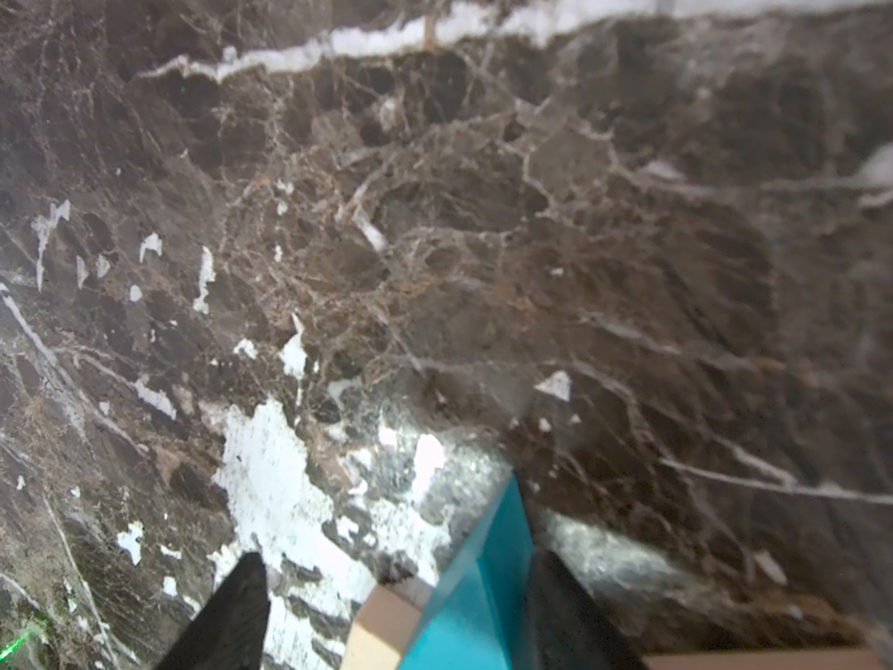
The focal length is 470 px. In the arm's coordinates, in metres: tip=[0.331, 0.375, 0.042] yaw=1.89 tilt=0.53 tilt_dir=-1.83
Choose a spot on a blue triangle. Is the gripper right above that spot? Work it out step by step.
Blue triangle: pixel (475, 618)
Spot straight below the gripper: (449, 503)
Offset right in the image ≈ 0.016 m
Offset up in the image ≈ -0.002 m
Image right, in the arm's axes = (cos(yaw), sin(yaw)) = (cos(1.89), sin(1.89)) = (-0.314, 0.949)
Image up, in the arm's axes = (-sin(yaw), cos(yaw)) = (-0.949, -0.314)
Move = offset right × image right + offset up × image up = 0.016 × (-0.314, 0.949) + (-0.002) × (-0.949, -0.314) = (-0.003, 0.016) m
New position = tip + move = (0.331, 0.375) + (-0.003, 0.016) = (0.328, 0.391) m
Distance to move = √((-0.003)² + 0.016²) = 0.016 m
Lined up (within 0.02 m)? 0.016 < 0.02, so yes
